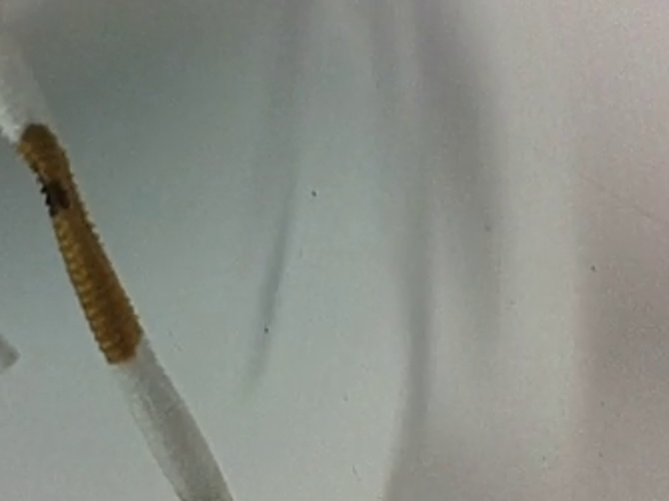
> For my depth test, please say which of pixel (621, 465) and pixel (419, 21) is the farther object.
Pixel (419, 21), by depth.
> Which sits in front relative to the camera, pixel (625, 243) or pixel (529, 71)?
It's pixel (625, 243).
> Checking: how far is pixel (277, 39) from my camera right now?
Maybe 11.8 in.
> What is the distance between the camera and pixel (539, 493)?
About 6.7 in.
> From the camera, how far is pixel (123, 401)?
Close to 9.4 in.
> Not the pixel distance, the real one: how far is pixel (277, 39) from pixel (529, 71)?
Best guess: 4.8 in.
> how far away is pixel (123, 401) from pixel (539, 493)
That's roughly 5.8 in.
